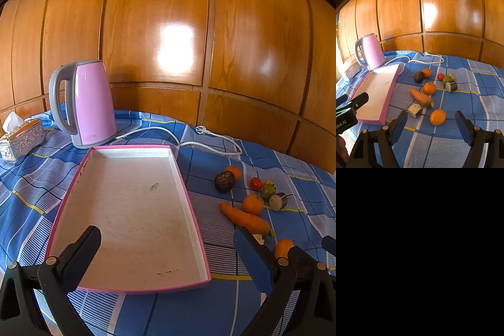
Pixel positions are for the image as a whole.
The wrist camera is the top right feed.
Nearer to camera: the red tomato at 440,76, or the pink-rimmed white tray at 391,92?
The pink-rimmed white tray.

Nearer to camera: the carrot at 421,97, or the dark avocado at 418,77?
The carrot.

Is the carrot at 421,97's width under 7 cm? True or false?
True.

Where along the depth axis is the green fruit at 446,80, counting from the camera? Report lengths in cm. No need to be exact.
27 cm.

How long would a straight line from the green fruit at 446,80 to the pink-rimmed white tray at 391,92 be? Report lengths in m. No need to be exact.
0.19 m.

